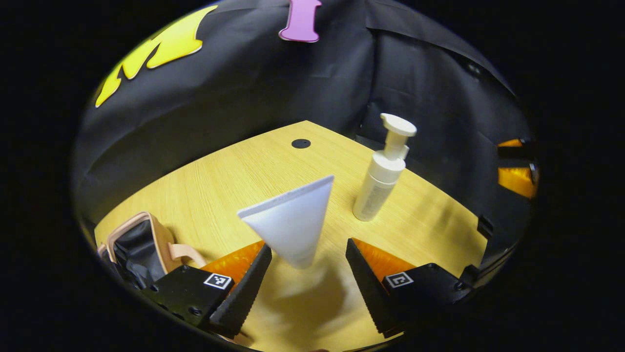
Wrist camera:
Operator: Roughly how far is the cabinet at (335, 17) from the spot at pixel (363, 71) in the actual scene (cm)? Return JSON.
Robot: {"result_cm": null}
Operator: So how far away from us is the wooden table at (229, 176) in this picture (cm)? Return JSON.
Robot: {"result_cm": 30}
